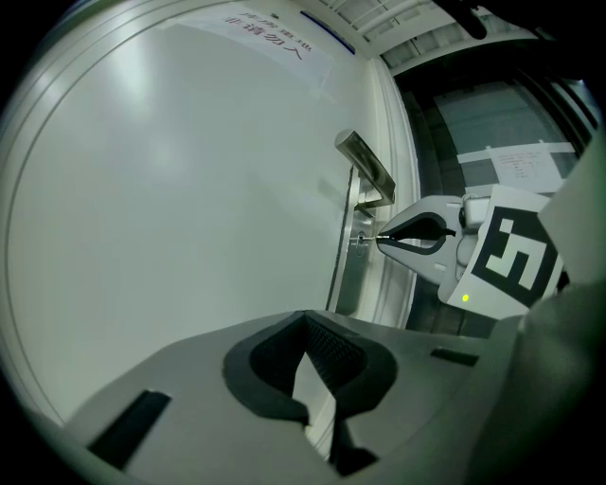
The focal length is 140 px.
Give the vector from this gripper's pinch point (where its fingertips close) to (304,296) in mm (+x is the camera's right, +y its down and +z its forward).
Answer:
(-9, 15, 59)

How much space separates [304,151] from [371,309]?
266 millimetres

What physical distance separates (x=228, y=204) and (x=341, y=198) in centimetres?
15.6

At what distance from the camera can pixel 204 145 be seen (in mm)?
100

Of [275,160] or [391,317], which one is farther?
[391,317]

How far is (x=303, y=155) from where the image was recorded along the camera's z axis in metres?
0.165

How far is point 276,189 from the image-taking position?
0.479 feet

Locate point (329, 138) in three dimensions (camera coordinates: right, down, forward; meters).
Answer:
(0.037, -0.160, 0.192)

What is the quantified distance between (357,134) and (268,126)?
0.328 feet

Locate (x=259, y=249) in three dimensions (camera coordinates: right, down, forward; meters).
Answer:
(-0.044, 0.008, 0.137)

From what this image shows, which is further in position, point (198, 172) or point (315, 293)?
point (315, 293)

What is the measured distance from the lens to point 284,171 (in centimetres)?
15.1

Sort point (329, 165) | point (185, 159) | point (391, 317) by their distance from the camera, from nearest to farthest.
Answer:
point (185, 159), point (329, 165), point (391, 317)

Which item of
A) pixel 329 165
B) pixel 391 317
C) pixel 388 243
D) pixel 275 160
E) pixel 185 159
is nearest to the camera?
pixel 185 159

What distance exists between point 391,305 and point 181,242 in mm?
321

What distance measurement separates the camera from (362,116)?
0.844 feet

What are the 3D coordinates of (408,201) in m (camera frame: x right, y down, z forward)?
(0.229, -0.090, 0.270)

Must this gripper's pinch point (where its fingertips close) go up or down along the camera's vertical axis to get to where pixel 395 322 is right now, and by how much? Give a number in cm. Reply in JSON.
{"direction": "down", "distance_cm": 10.9}

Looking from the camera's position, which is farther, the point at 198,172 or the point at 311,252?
the point at 311,252

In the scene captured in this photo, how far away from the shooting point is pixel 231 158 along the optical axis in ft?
0.383

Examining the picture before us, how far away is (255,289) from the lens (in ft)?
0.439

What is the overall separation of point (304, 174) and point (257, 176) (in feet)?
0.200

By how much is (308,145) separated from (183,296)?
21.8 centimetres

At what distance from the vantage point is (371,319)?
218mm

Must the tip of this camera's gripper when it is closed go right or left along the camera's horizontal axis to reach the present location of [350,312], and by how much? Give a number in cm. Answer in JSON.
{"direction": "right", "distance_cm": 6.6}

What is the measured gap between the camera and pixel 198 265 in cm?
10.4

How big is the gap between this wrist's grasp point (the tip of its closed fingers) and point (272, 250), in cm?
7.0
